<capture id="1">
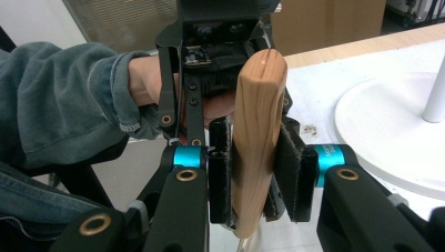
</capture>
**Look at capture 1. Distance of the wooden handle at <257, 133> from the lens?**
The camera is 3.2 in from the wooden handle at <257, 133>.

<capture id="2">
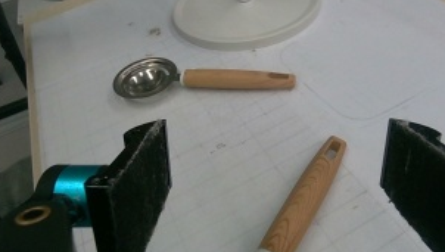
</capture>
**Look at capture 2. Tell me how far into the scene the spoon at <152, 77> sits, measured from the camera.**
Looks like 14.8 in.

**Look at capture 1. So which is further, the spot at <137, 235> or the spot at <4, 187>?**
Probably the spot at <4, 187>.

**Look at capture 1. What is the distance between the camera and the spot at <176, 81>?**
About 6.3 in from the camera.

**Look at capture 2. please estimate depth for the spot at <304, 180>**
Somewhere near 9.3 in.

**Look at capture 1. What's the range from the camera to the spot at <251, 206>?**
That's 4.0 in.

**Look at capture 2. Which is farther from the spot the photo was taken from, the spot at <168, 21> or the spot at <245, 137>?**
The spot at <168, 21> is further away.

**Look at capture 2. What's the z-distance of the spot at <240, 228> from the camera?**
9.6 in, roughly.

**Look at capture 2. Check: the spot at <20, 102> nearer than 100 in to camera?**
Yes.

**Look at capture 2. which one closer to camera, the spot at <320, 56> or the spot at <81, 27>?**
The spot at <320, 56> is nearer the lens.

